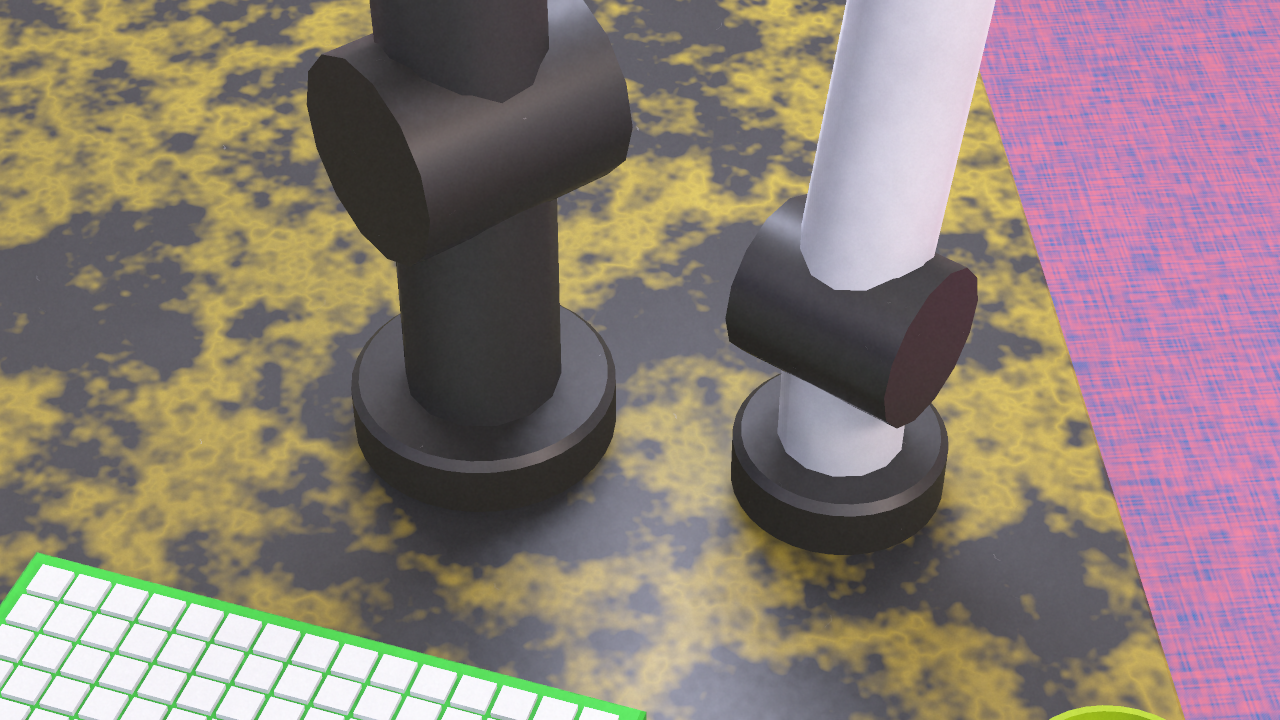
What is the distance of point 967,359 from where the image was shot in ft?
3.94

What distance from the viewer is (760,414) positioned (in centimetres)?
112.1

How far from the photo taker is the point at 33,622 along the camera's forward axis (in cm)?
104.6

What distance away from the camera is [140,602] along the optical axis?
1055 millimetres

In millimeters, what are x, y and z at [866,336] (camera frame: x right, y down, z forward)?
(99, -10, 1013)

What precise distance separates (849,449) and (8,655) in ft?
1.29

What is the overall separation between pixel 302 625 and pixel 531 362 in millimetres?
164

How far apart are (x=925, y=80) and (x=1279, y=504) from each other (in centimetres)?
112.1

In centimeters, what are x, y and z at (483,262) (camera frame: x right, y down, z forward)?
(-7.1, -4.4, 104.3)

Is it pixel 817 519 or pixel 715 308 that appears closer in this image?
pixel 817 519

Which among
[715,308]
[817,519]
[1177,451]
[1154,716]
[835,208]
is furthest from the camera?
[1177,451]

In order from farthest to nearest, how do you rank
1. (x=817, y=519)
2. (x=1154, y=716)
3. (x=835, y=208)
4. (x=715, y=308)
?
(x=715, y=308), (x=817, y=519), (x=835, y=208), (x=1154, y=716)

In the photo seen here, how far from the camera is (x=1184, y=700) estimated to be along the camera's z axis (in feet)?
5.96

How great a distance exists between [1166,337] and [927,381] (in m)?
1.13

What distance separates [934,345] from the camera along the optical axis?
3.415ft

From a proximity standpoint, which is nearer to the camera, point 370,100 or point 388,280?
point 370,100

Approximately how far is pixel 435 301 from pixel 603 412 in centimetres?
11.1

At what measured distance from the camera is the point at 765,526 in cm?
110.5

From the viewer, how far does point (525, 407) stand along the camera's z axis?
111.5 cm

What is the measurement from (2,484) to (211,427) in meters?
0.10

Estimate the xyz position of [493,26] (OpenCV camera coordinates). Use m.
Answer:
(-0.061, -0.139, 0.961)

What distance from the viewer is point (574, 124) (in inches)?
39.67

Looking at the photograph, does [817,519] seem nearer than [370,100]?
No
